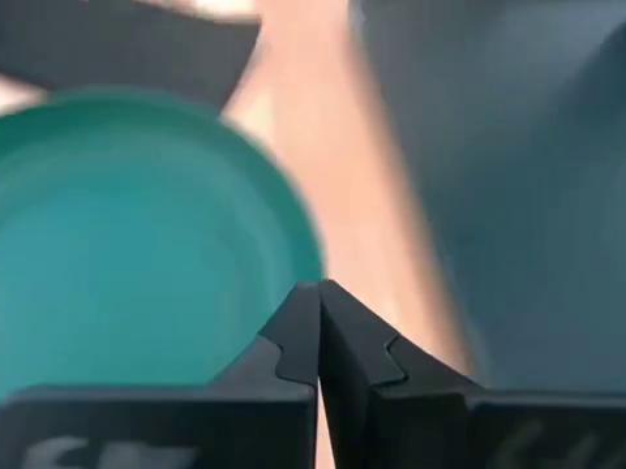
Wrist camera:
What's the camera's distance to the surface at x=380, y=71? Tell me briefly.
Around 314 mm.
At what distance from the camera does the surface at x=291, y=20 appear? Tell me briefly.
349 mm or so.
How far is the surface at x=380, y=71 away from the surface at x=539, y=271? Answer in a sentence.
I get 173 mm.
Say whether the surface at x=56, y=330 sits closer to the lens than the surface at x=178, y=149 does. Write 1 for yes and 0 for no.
1
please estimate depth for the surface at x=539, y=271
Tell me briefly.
Looks like 269 mm.
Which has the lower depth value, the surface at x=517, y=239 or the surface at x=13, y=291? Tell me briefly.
the surface at x=13, y=291
